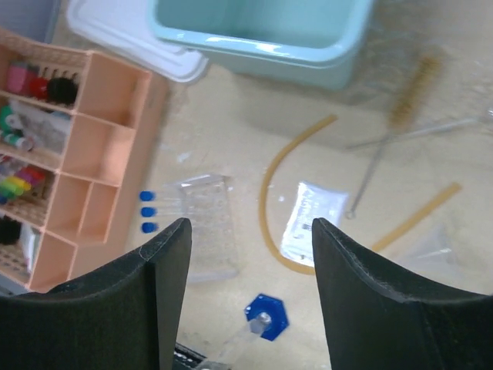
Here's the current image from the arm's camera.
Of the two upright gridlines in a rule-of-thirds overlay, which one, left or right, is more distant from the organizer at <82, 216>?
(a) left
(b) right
(b)
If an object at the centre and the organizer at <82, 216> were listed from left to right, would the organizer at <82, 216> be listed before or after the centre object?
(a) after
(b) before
(b)
